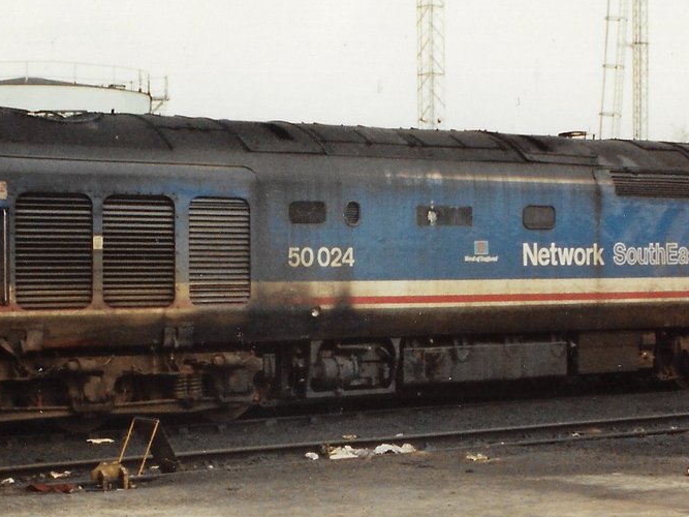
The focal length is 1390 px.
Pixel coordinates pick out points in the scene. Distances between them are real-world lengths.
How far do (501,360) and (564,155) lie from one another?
11.6ft

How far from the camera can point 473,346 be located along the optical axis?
2133 centimetres

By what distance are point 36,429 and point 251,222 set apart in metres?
4.00

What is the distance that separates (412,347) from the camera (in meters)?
20.7

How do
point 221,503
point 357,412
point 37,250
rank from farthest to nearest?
point 357,412
point 37,250
point 221,503

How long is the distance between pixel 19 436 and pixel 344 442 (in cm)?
402

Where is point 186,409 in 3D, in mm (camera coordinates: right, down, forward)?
(-2097, 2008, 18453)

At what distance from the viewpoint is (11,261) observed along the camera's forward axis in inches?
656

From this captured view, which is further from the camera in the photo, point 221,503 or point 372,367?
point 372,367

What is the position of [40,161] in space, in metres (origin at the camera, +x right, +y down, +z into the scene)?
(-3.70, -1.18, 16.91)

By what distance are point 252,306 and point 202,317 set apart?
2.72 feet

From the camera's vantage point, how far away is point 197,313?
18.1m

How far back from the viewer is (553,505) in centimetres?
1248

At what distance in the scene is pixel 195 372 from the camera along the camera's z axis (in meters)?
18.4

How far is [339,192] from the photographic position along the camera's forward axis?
19.8m

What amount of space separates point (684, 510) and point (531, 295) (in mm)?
9730

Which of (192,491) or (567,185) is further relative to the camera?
(567,185)

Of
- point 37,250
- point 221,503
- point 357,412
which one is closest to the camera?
point 221,503

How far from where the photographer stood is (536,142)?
22.6 m

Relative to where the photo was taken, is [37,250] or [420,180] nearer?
[37,250]

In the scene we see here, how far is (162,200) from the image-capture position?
58.8 ft

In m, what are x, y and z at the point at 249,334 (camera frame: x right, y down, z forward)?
(-1.28, 1.02, 18.70)

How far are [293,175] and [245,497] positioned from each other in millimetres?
7063
